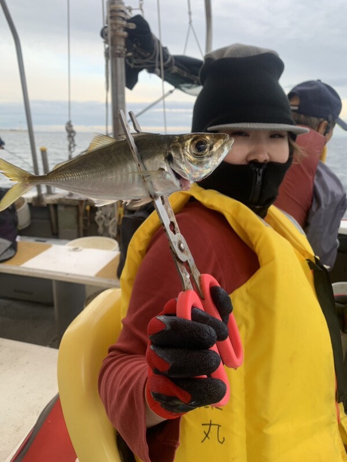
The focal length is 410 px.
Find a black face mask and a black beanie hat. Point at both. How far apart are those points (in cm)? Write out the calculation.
Black face mask: at (248, 182), depth ≈ 73.7 cm
Black beanie hat: at (242, 92), depth ≈ 71.1 cm
Difference in the image plane ≈ 15.4 cm
Depth difference = 73.7 - 71.1 = 2.6 cm
Straight-line distance = √(difference in the image plane² + depth difference²) = √(15.4² + 2.6²) = 15.6 cm
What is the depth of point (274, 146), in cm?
74.8
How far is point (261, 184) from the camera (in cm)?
74.1
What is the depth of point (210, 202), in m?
0.741
